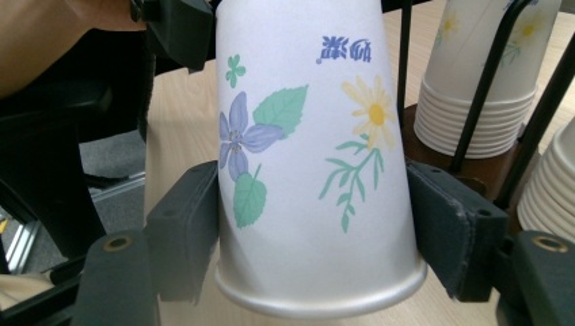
Q1. Guess how far the flowered white paper cup located at (308, 156) is from the lens.
A1. 0.061 m.

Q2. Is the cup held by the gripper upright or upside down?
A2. Upside down

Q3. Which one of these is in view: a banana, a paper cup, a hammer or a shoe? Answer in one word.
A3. Cup

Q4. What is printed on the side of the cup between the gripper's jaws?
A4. It has a purple flower, a yellow flower, green leaves and some blue lettering.

Q5. Guess how far pixel (445, 78) is from the lens.
A5. 0.197 m.

